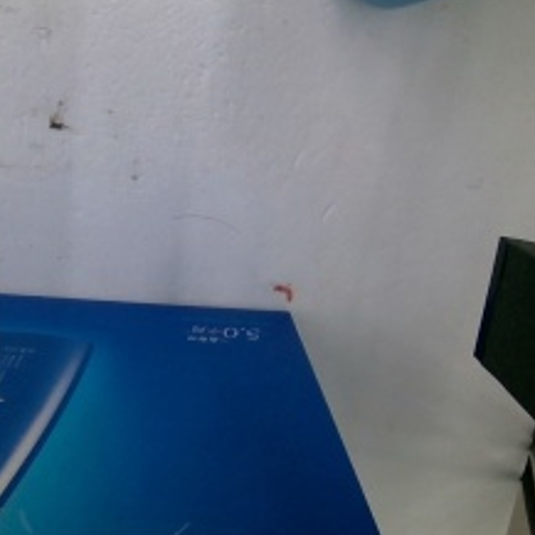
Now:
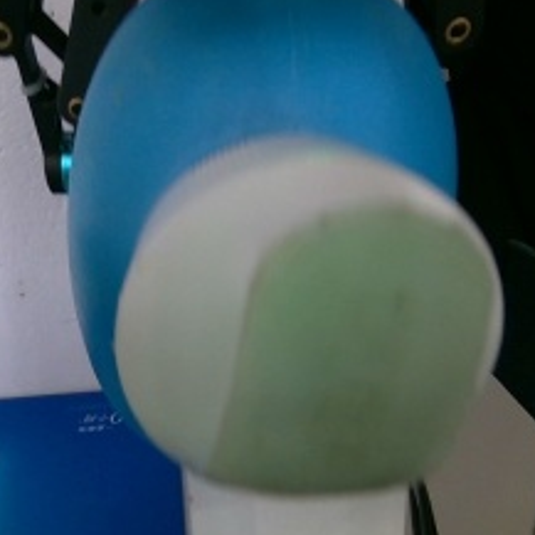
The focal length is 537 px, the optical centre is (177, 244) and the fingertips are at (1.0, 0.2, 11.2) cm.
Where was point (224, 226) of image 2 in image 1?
out of view
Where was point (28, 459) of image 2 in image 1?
[134, 358]
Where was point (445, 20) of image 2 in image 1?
out of view
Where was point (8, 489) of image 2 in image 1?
[111, 382]
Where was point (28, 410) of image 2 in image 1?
[127, 314]
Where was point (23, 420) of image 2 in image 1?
[123, 322]
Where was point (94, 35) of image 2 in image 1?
out of view
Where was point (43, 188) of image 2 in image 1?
[185, 49]
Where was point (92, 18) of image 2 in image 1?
out of view
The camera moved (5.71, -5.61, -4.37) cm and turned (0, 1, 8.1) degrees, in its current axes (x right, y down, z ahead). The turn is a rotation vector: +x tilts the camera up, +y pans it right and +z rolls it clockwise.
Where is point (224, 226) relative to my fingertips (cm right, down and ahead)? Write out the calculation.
In image 1: out of view, so can't triangulate
Depth: about 7.9 cm
Right of the camera = (x - centre x) * depth / focal length = (224 - 177) * 7.9 / 537 = 0.7 cm
Down from the camera = (y - centre y) * depth / focal length = (226 - 244) * 7.9 / 537 = -0.3 cm
Offset = (right, down, depth) - fingertips = (0.7, -0.3, 7.9) - (1.0, 0.2, 11.2) = (-0.3, -0.5, -3.3) cm
Between the fingers? maybe
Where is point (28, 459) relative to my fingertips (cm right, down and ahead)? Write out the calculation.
In image 1: (134, 358)
Lens distortion: small
Corrected for the turn = (134, 358) rotated by (0, -1, -8.1) degrees = (141, 364)
Shift in x = 141 - 28 = 113 px
Pixels from centre = 141 - 177 = -36 px
Depth = (focal length * move right - pixels from centre * move ahead) / shift = (537 * 5.71 - (-36) * (-4.37)) / 113 = (3066.27 - 157.32) / 113 = 2908.95 / 113 = 25.7 cm
Right of the camera = (x - centre x) * depth / focal length = (28 - 177) * 25.7 / 537 = -7.1 cm
Down from the camera = (y - centre y) * depth / focal length = (459 - 244) * 25.7 / 537 = 10.3 cm
Offset = (right, down, depth) - fingertips = (-7.1, 10.3, 25.7) - (1.0, 0.2, 11.2) = (-8.1, 10.1, 14.5) cm
Between the fingers? no
